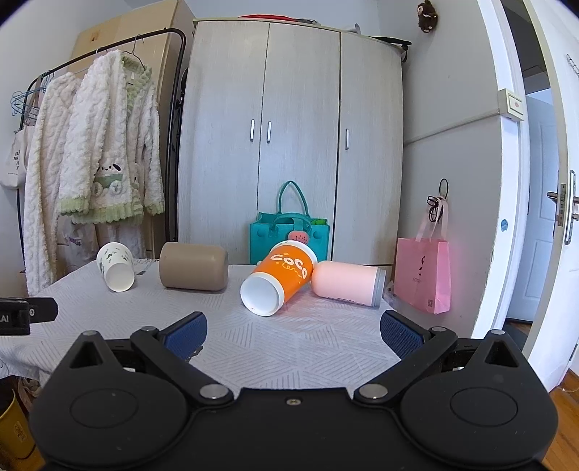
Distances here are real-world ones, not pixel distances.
Straight-line distance, the point at 265,60 to the point at 517,241? Reply in plain English.

approx 117.9 cm

What's the distance between the point at 131,169 and the tan cylinder cup at 194,266? Reply in plain English.

Estimated: 66.7 cm.

Is there a pink paper bag in view? Write 1 for yes and 0 for no.

1

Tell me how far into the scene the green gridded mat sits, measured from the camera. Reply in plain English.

I don't see a green gridded mat.

The pink cup or the point at 491,219: which one is farther away from the camera? Reply in plain English.

The point at 491,219 is further away.

Can you tell how far the point at 280,199 is from the camera? Reply in plain English.

Around 109.0 cm.

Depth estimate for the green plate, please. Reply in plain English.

The camera can't see the green plate from here.

